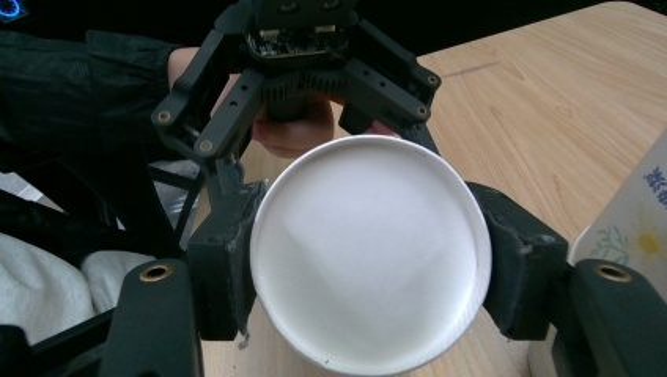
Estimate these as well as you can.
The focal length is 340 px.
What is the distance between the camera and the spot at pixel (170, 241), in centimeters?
roughly 45.7 centimeters
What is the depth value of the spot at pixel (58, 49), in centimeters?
roughly 27.5 centimeters
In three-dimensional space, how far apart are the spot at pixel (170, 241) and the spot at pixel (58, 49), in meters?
roughly 0.258 meters
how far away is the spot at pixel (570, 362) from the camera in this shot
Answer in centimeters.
roughly 6.3 centimeters
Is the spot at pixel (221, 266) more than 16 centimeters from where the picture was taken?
no
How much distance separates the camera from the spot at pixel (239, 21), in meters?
roughly 0.164 meters
